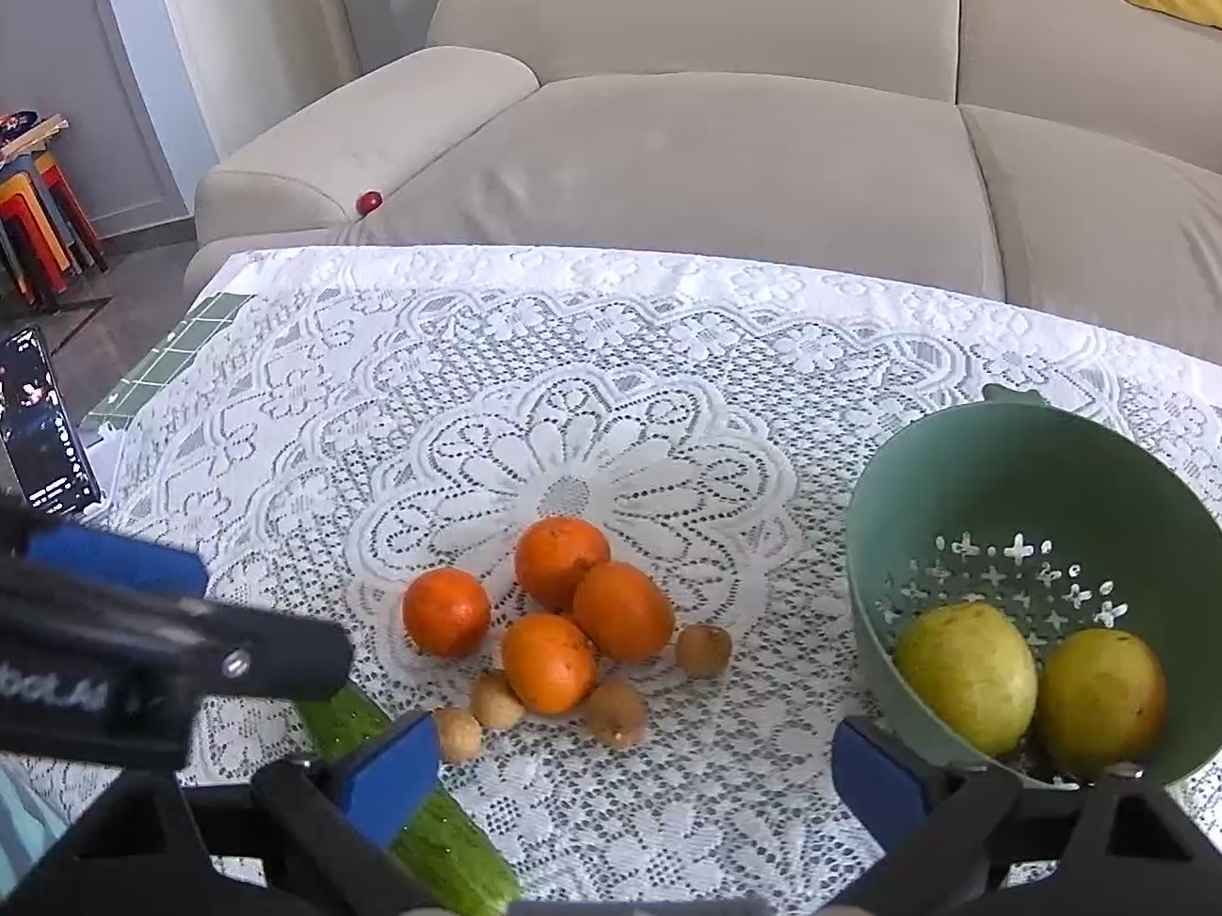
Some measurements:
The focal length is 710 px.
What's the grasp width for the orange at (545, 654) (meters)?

0.038 m

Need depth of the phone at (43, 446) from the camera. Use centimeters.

40.1 cm

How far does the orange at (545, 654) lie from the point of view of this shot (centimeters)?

30.1 cm

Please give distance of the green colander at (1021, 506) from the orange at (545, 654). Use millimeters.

256 mm

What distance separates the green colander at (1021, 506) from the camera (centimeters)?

33.7 cm

